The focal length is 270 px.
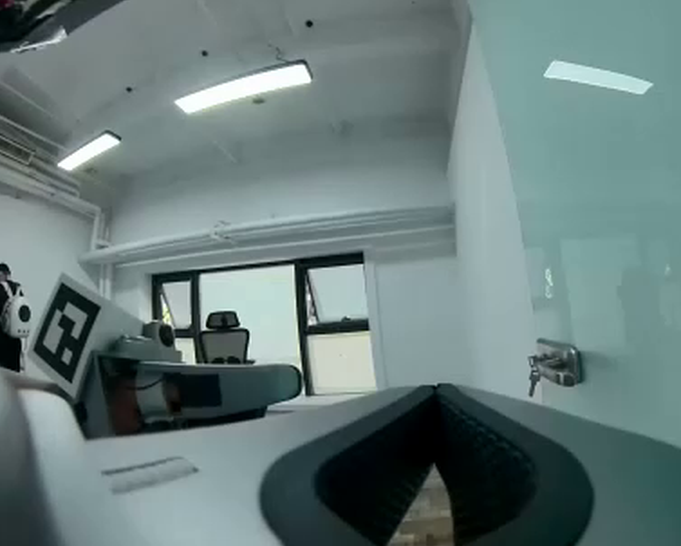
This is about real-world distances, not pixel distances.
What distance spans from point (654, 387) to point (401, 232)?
2.75 metres

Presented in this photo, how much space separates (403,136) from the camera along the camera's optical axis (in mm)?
2864

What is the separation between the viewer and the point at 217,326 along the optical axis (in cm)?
279.3

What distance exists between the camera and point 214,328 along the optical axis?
9.115 ft

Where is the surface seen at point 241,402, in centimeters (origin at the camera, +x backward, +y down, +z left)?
(-17.3, 8.0, 6.6)

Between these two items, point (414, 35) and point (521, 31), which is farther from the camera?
point (414, 35)

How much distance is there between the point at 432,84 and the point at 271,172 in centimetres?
209.4

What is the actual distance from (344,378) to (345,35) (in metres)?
3.40

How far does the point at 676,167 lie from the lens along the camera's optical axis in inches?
4.86

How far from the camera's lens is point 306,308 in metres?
3.36

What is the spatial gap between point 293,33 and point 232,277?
2.83 metres

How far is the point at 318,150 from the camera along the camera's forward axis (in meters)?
3.14

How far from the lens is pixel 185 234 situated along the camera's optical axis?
305.8 centimetres

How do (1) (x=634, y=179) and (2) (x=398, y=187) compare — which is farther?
(2) (x=398, y=187)

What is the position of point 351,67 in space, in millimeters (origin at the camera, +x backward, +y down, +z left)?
(-2194, -1881, 21)

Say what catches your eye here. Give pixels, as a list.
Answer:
- person [0,297]

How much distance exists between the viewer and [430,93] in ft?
7.84

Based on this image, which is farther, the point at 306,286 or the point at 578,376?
the point at 306,286
